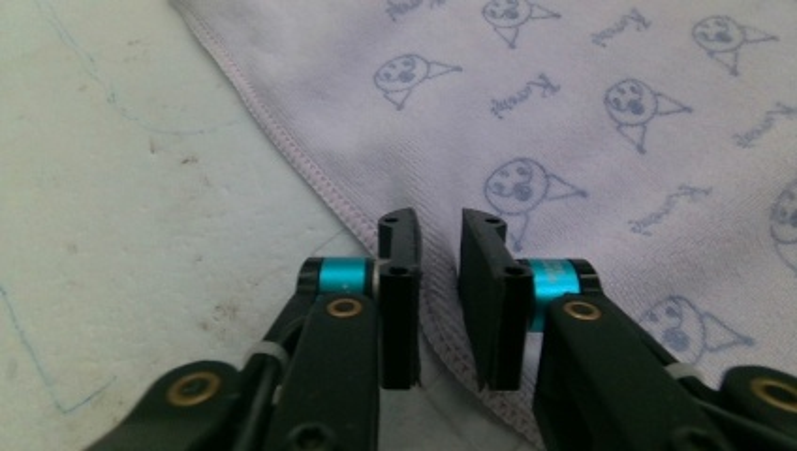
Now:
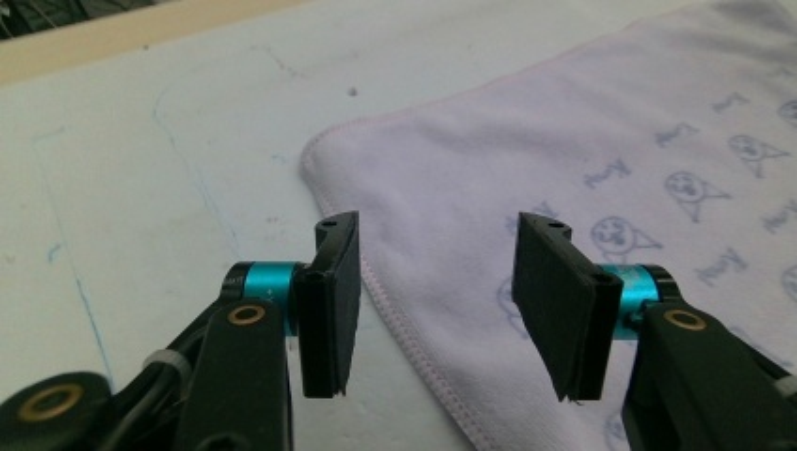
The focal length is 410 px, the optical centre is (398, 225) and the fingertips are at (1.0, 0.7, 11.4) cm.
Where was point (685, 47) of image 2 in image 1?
out of view
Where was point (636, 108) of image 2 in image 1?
out of view
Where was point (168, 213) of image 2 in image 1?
[18, 49]
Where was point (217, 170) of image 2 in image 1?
[72, 5]
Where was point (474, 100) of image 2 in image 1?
out of view
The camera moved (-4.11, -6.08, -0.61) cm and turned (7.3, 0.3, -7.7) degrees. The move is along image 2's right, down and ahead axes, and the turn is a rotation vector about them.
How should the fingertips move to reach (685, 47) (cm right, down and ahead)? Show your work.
Same point in image 1: out of view, so can't triangulate
Estimated depth ≈ 26.7 cm
Right of the camera ≈ 18.9 cm
Down from the camera ≈ -11.7 cm
From the fingertips = (right, down, depth) − fingertips = (18.9, -11.7, 26.7) − (1.0, 0.7, 11.4) = (17.9, -12.4, 15.3) cm
Would closing now pinch that exact spot? no
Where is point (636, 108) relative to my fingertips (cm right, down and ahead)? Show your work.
Same point in image 1: out of view, so can't triangulate
Estimated depth ≈ 22.7 cm
Right of the camera ≈ 13.3 cm
Down from the camera ≈ -6.6 cm
From the fingertips = (right, down, depth) − fingertips = (13.3, -6.6, 22.7) − (1.0, 0.7, 11.4) = (12.3, -7.3, 11.3) cm
Would closing now pinch that exact spot? no
